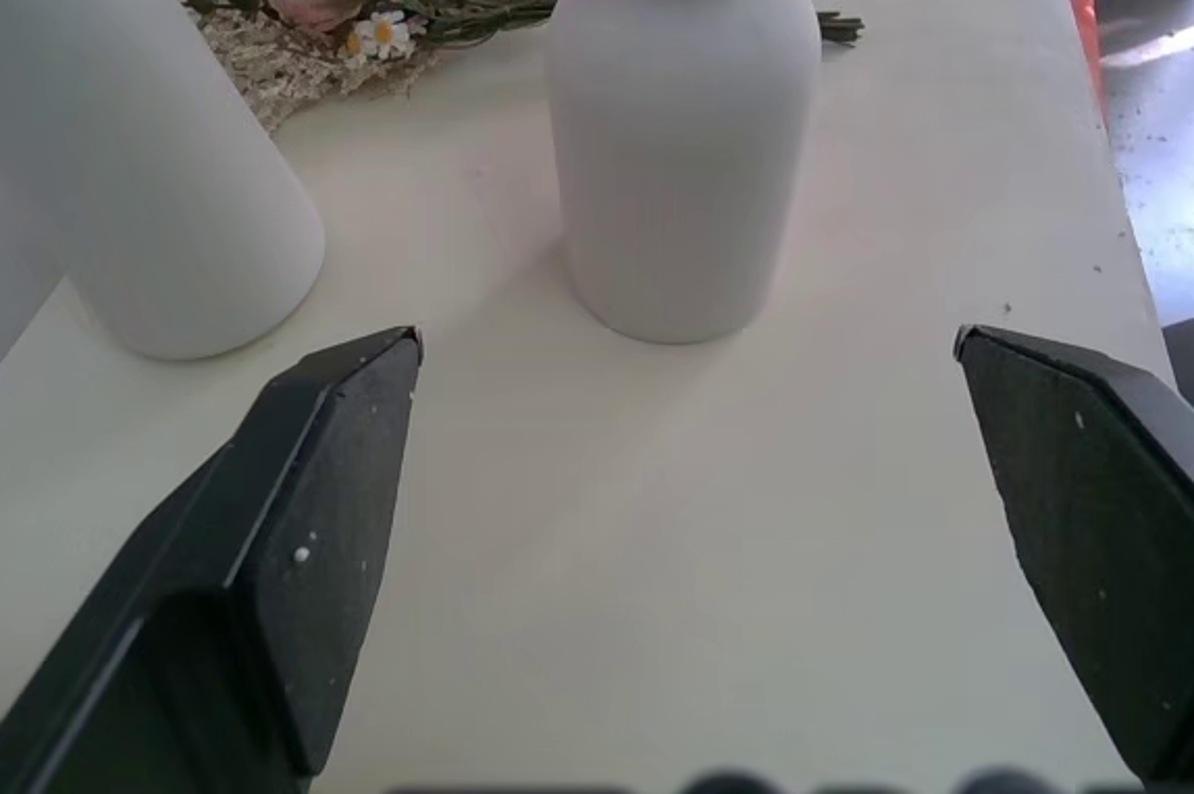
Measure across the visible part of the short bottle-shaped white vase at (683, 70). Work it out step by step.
Actual span: about 6.9 cm
Opposite edges: (546, 70), (816, 70)
Span in pixels = 816 - 546 = 270 px
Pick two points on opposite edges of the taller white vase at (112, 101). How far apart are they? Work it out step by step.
Actual span: about 6.4 cm
Opposite edges: (3, 176), (205, 39)
Span in pixels = sqrt((205 - 3)^2 + (176 - 39)^2) = 244 px
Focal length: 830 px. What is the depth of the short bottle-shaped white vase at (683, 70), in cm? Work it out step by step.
Distance from the camera = focal length * actual span / span in pixels = 830 * 6.9 / 270 = 21.2 cm
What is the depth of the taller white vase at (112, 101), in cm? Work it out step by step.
Distance from the camera = focal length * actual span / span in pixels = 830 * 6.4 / 244 = 21.8 cm
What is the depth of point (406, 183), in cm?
32.5
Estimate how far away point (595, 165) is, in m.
0.218
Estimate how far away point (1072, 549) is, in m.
0.079
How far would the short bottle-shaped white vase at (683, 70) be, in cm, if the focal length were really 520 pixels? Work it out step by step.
Distance from the camera = focal length * actual span / span in pixels = 520 * 6.9 / 270 = 13.3 cm
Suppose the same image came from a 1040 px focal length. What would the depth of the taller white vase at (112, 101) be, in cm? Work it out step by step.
Distance from the camera = focal length * actual span / span in pixels = 1040 * 6.4 / 244 = 27.3 cm
